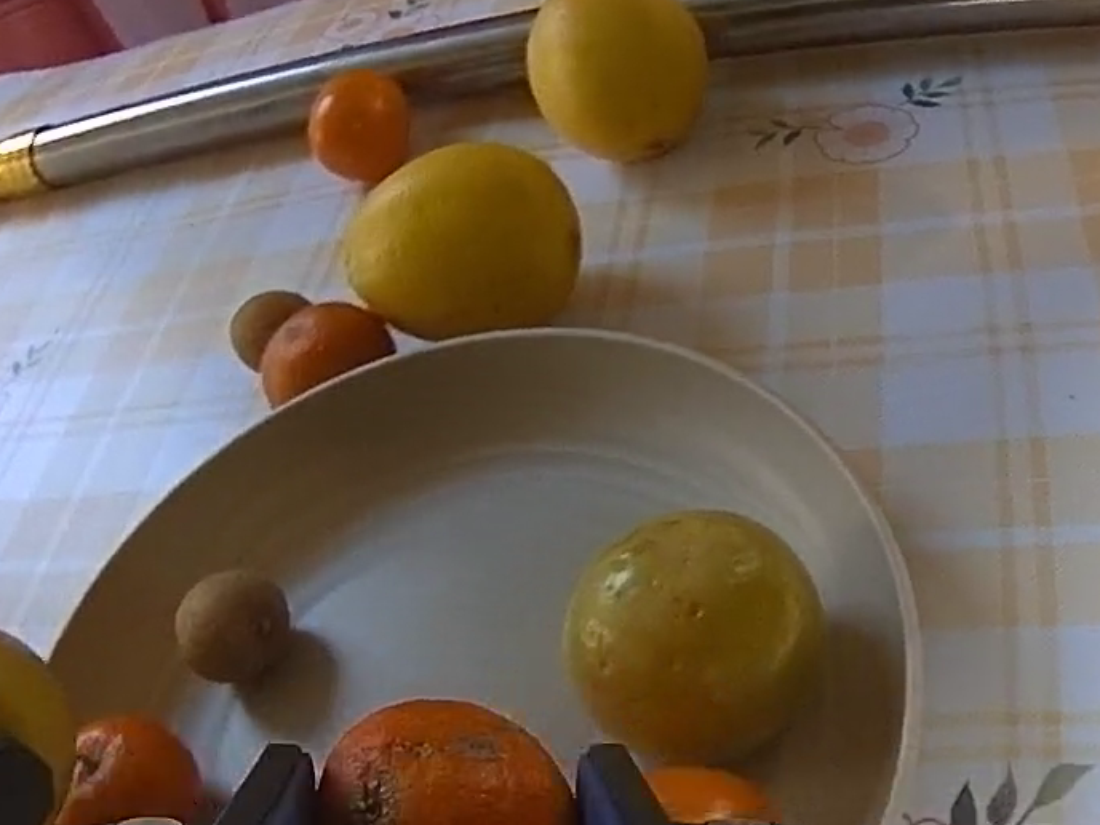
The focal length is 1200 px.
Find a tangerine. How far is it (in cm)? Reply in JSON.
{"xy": [362, 117], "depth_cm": 39.3}
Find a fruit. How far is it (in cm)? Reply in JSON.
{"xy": [442, 817], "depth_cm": 11.7}
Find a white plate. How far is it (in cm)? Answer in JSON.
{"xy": [424, 507], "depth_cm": 29.1}
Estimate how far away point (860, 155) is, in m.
0.323
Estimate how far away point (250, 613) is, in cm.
26.7
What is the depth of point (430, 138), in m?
0.414
